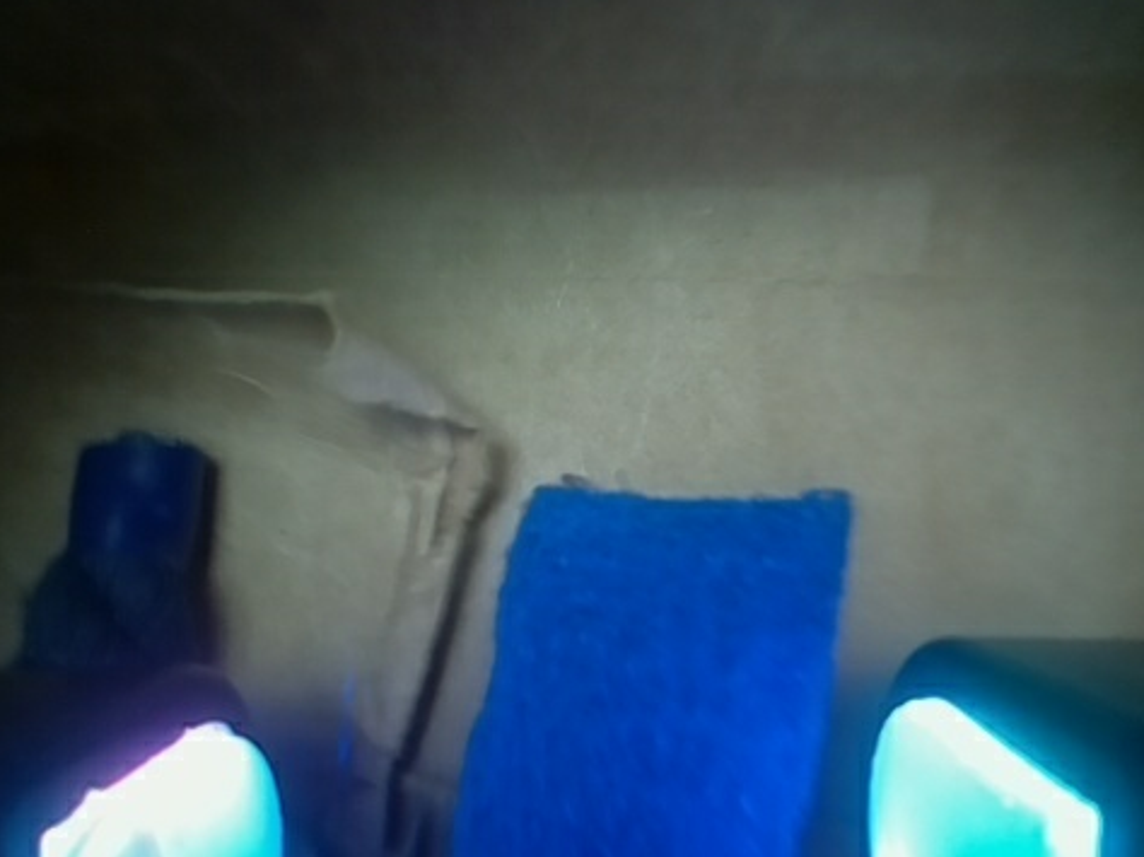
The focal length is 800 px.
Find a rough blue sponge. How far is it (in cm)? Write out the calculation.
Pixel: (648, 735)
Edges: (480, 723), (812, 784)
Size in the image = sqrt((812 - 480)^2 + (784 - 723)^2) = 338 px
Physical size: about 2.7 cm
Depth = focal length * physical size / size in the image = 800 * 2.7 / 338 = 6.4 cm
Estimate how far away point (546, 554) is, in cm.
6.8
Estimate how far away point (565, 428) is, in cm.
8.7
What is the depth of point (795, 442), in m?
0.084
